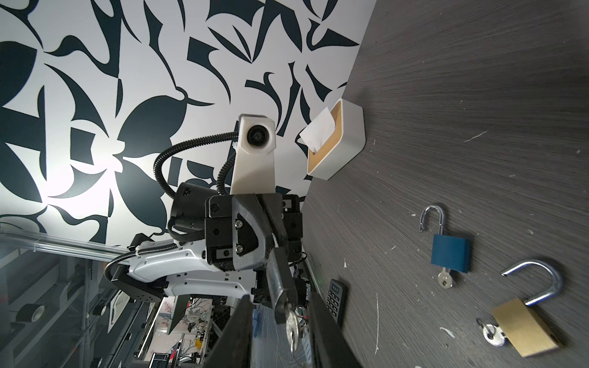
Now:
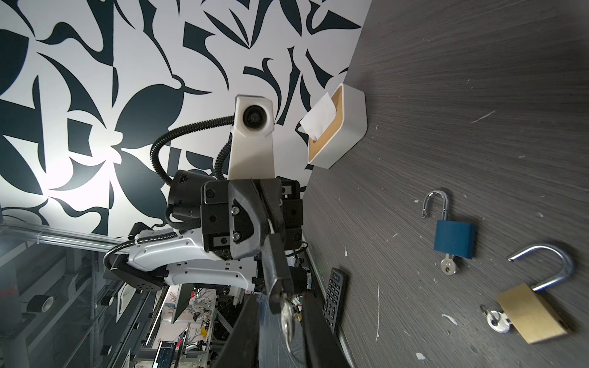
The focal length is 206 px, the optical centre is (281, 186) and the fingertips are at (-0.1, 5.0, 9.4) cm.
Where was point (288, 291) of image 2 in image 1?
[293, 301]
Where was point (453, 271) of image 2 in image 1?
[449, 284]
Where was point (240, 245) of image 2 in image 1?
[244, 258]
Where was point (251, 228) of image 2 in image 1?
[255, 241]
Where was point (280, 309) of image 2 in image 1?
[285, 318]
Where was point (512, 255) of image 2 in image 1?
[505, 270]
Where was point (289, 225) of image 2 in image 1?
[290, 237]
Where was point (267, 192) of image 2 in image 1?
[270, 207]
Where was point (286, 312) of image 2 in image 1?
[292, 321]
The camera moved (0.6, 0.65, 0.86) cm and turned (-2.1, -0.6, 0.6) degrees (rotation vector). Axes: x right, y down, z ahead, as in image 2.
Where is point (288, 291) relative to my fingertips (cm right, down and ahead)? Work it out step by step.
In image 1: (293, 301)
Lens distortion: small
With the camera's turn undone = (293, 301) rotated by (2.1, 0.6, -0.6) degrees = (296, 291)
Shift in x = 296 − 288 = 8 px, too small to triangulate
Estimated depth ≈ 10.1 cm
Right of the camera ≈ 0.4 cm
Down from the camera ≈ 4.8 cm
Offset = (right, down, depth) − fingertips = (0.4, 4.8, 10.1) − (-0.1, 5.0, 9.4) = (0.5, -0.2, 0.7) cm
Is that point where the fingertips would close? maybe
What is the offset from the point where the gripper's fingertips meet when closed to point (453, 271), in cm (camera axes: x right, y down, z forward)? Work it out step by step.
In image 1: (449, 284)
Lens distortion: small
With the camera's turn undone = (449, 284) rotated by (2.1, 0.6, -0.6) degrees = (451, 274)
Shift in y = 274 − 271 = 3 px, too small to triangulate
Estimated depth ≈ 22.2 cm
Right of the camera ≈ 18.6 cm
Down from the camera ≈ 8.6 cm
Offset = (right, down, depth) − fingertips = (18.6, 8.6, 22.2) − (-0.1, 5.0, 9.4) = (18.7, 3.6, 12.8) cm
Is that point where the fingertips would close? no
